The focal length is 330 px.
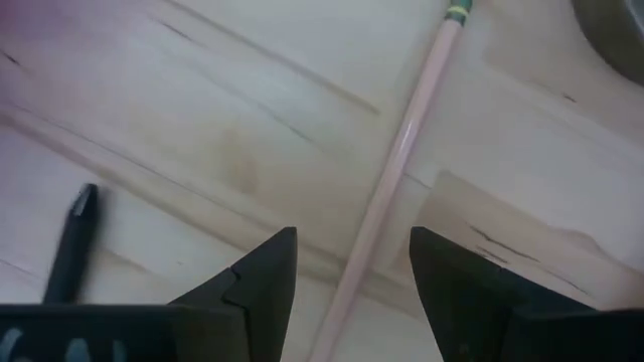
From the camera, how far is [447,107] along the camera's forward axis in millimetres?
125

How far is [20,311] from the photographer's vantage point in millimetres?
35

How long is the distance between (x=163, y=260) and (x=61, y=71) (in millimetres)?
82

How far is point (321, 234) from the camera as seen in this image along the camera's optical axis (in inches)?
4.97

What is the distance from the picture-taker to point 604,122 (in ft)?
0.41

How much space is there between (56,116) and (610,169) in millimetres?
215

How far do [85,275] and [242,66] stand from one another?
0.332 feet

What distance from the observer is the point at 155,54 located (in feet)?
0.40

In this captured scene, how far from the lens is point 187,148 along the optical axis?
12.4cm

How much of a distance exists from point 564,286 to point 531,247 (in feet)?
0.07

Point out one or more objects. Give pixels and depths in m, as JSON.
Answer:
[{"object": "orange pencil", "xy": [404, 141], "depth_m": 0.125}, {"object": "black pen", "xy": [69, 241], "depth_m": 0.119}]

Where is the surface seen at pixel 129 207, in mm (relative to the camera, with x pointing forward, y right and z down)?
(125, -75, 9)

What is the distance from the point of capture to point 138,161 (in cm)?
12.4

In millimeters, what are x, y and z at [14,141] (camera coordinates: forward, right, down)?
(123, -118, -16)

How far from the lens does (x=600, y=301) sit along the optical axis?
129 millimetres
